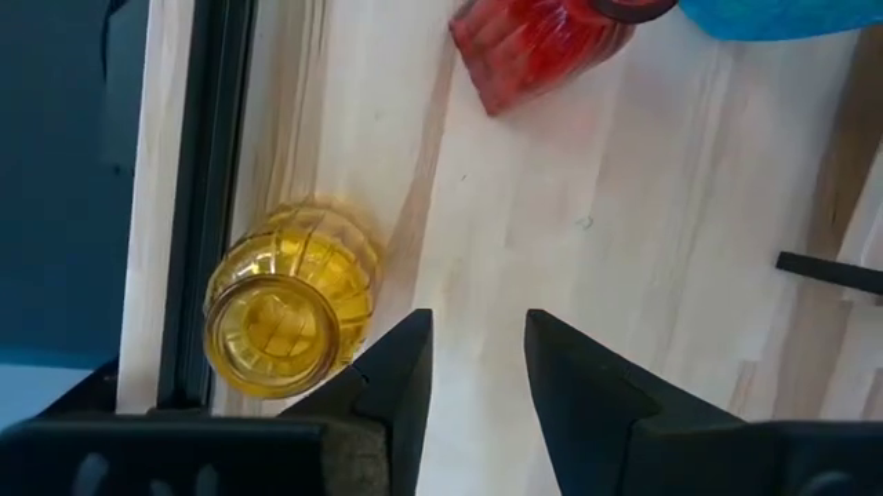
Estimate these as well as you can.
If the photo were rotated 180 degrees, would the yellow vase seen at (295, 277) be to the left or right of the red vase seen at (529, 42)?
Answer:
right
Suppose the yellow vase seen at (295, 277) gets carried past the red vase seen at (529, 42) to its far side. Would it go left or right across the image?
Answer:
right
